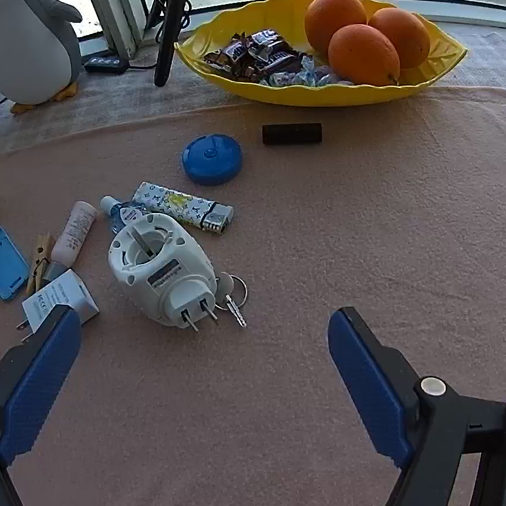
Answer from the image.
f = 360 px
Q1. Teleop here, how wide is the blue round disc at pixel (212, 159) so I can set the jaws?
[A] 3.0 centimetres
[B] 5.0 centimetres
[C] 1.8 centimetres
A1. B

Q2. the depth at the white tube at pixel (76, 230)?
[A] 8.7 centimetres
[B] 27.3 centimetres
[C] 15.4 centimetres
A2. B

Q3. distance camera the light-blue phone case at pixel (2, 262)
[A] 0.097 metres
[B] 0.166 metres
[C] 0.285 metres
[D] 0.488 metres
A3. C

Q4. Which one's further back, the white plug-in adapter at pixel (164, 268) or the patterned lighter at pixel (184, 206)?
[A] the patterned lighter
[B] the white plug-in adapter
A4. A

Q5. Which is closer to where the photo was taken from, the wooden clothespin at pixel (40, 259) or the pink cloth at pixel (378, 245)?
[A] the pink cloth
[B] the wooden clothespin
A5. A

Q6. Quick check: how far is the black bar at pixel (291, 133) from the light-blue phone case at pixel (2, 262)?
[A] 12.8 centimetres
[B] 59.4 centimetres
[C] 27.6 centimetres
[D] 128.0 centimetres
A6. C

